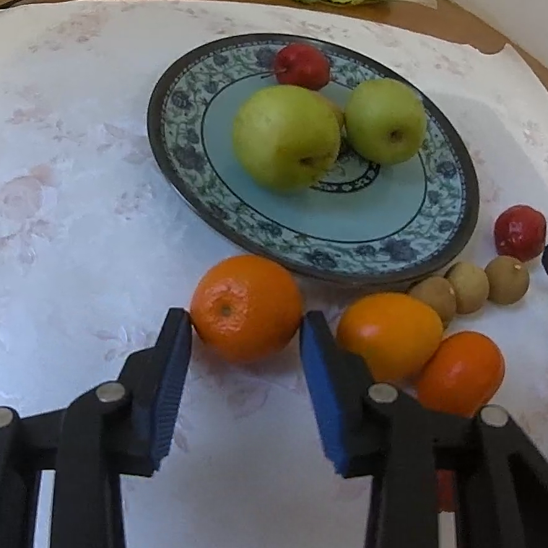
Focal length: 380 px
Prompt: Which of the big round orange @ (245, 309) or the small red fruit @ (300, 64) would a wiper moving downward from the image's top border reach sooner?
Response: The small red fruit

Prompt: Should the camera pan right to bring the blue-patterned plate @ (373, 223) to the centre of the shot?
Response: Yes

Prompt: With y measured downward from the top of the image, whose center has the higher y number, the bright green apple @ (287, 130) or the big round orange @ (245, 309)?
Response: The big round orange

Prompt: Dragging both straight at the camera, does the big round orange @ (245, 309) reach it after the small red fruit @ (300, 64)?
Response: No

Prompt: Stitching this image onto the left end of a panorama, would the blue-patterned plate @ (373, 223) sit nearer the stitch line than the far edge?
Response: Yes

